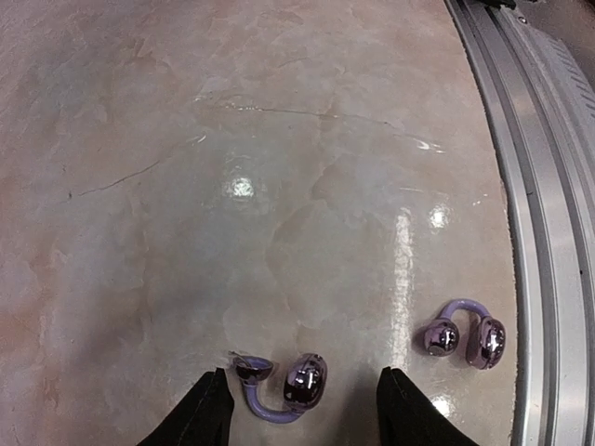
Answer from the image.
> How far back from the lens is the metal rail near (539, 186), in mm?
Around 136 millimeters
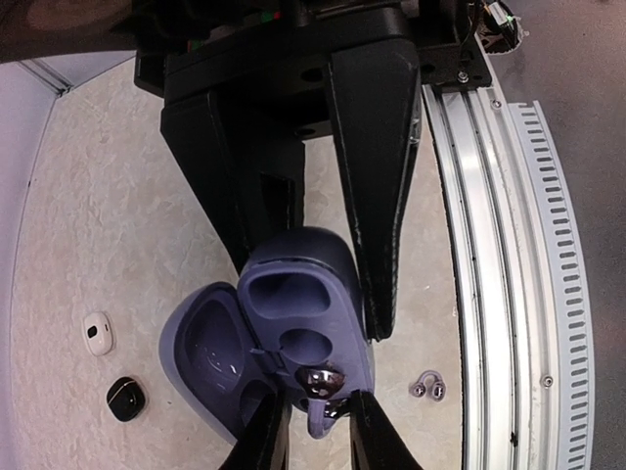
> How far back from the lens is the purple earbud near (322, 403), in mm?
Around 86 millimeters
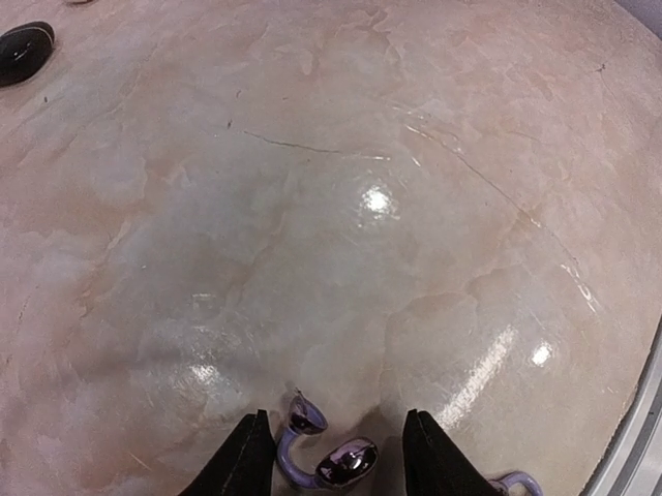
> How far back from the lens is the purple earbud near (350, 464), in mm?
Around 84 millimeters
